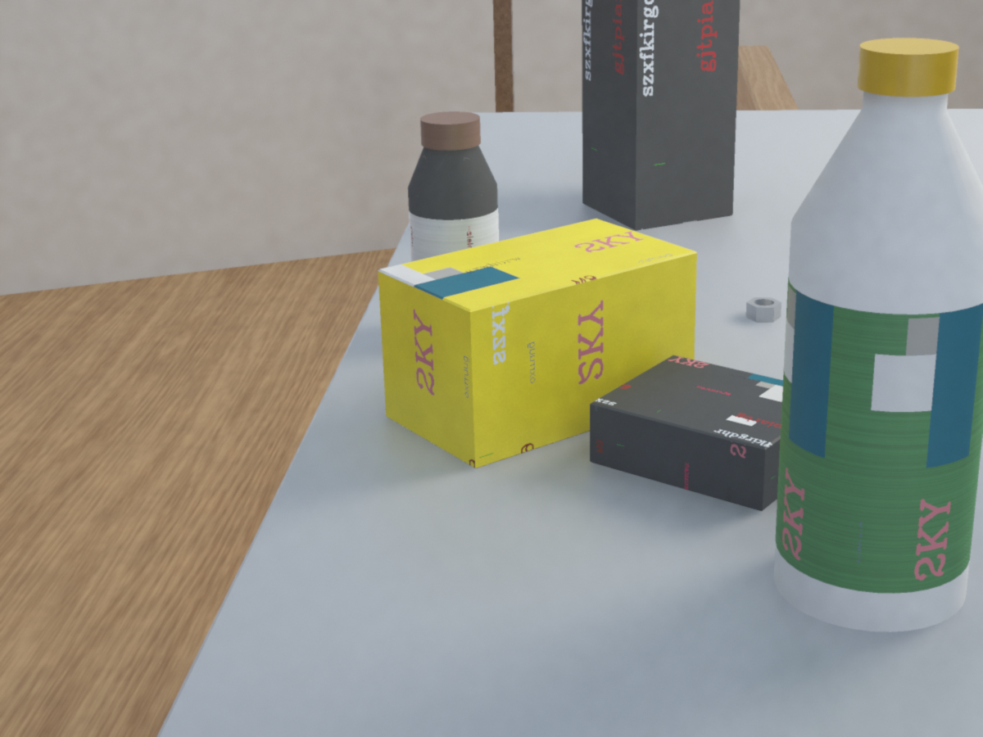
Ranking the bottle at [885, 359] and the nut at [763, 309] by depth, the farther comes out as the nut.
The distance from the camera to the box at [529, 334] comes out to sixty-four centimetres.
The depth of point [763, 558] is fifty-six centimetres.
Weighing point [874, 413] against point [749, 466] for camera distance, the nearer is point [874, 413].
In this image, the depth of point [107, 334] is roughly three hundred ten centimetres.
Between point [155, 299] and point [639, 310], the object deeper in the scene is point [155, 299].
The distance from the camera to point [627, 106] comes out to ninety-four centimetres.
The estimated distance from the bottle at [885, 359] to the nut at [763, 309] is thirty-two centimetres.
